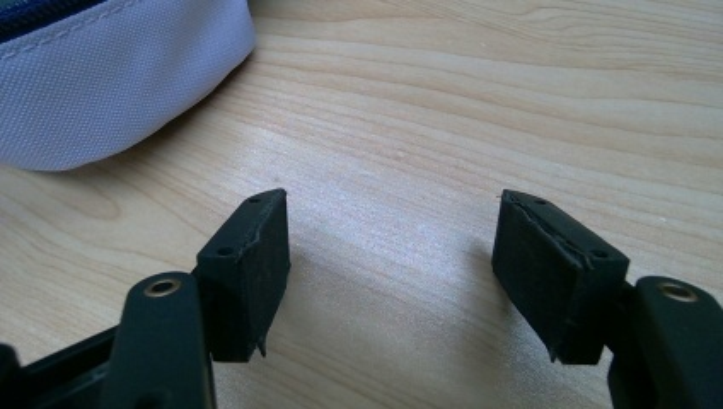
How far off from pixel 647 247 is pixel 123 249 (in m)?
0.155

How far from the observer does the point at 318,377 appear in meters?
0.092

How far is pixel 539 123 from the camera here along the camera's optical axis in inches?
5.18

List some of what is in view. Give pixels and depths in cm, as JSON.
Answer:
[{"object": "pouch", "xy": [109, 84], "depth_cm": 10.2}]

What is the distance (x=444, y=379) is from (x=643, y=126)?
114mm

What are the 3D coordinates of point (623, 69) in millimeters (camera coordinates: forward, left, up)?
(145, -104, 53)

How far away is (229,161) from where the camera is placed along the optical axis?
4.90 inches

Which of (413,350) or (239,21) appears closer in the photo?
(413,350)

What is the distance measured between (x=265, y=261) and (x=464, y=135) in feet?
0.278

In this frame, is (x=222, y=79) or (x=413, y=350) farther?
(x=222, y=79)

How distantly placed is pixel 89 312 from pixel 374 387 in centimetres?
7.9

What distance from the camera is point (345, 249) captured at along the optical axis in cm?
10.9

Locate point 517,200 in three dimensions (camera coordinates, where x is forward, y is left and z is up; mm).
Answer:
(82, -35, 1)

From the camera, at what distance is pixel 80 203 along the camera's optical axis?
0.383ft

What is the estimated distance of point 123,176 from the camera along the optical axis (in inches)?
4.79

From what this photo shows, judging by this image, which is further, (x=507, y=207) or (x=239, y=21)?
(x=239, y=21)

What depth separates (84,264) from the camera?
0.107 meters

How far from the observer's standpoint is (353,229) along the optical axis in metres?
0.112
